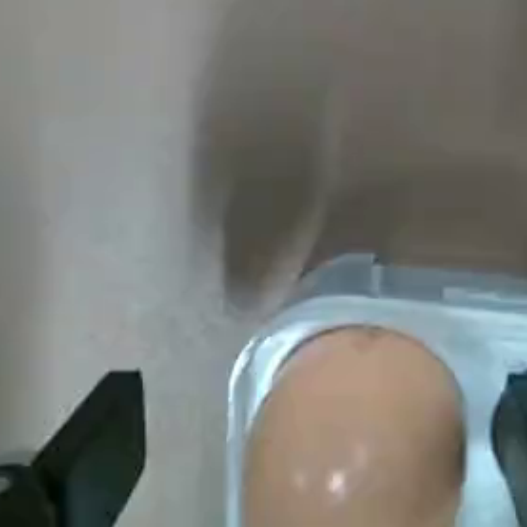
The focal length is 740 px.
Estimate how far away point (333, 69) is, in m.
0.170
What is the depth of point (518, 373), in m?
0.143
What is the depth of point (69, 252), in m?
0.187
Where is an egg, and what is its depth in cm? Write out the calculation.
Location: (347, 470)
Edges: (246, 464), (465, 464)
Span in pixels = 465 − 246 = 219 px
True span ≈ 3.9 cm
Distance = focal length × true span ÷ span in pixels = 740 × 3.9 ÷ 219 = 13.2 cm
